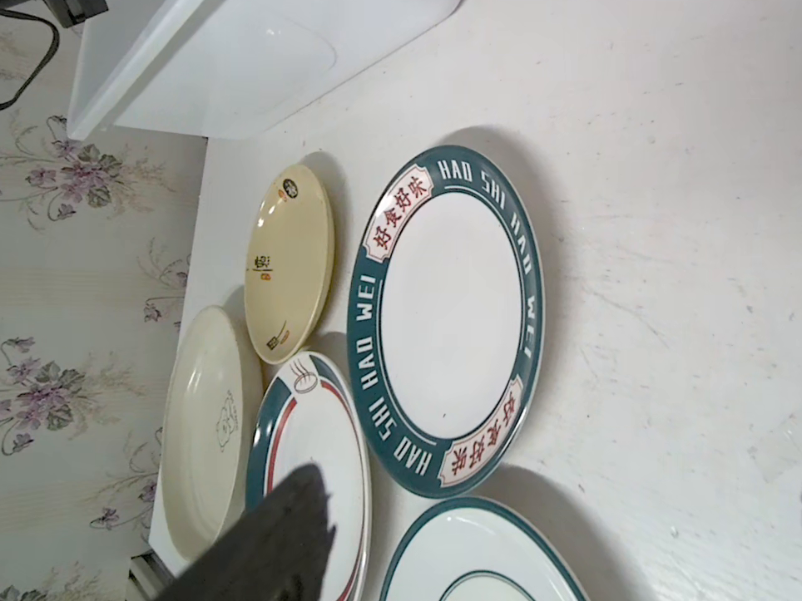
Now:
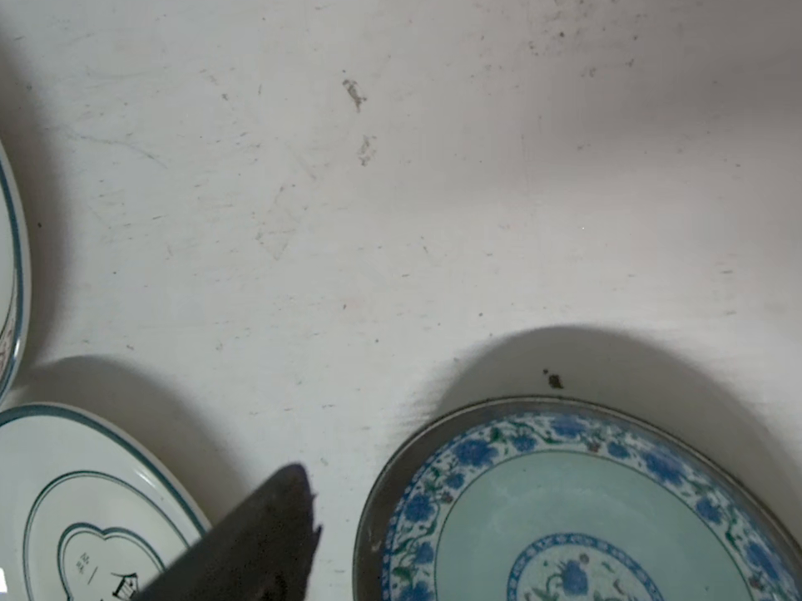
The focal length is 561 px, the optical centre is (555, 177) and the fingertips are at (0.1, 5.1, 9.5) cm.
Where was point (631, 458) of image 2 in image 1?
out of view
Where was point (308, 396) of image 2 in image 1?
out of view
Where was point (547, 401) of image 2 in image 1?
out of view
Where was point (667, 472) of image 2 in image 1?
out of view
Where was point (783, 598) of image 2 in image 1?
out of view
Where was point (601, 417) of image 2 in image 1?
out of view
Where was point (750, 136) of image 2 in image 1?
out of view
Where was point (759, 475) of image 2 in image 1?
out of view
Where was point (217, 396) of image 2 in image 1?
[658, 580]
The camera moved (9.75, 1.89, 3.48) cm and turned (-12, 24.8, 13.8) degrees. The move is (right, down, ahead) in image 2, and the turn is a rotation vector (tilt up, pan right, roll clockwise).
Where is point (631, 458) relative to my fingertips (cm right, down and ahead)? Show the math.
Match in image 1: out of view, so can't triangulate
Estimated depth ≈ 16.1 cm
Right of the camera ≈ 2.2 cm
Down from the camera ≈ 7.5 cm
Offset = (right, down, depth) − fingertips = (2.2, 7.5, 16.1) − (0.1, 5.1, 9.5) = (2.1, 2.4, 6.6) cm
If I closed now, would that point be between the fingertips? no
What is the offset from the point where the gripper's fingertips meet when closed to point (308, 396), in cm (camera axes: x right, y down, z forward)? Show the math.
Match in image 1: out of view, so can't triangulate
Estimated depth ≈ 20.4 cm
Right of the camera ≈ -9.0 cm
Down from the camera ≈ 7.5 cm
Offset = (right, down, depth) − fingertips = (-9.0, 7.5, 20.4) − (0.1, 5.1, 9.5) = (-9.1, 2.4, 10.9) cm
If I closed now, would that point be between the fingertips? no
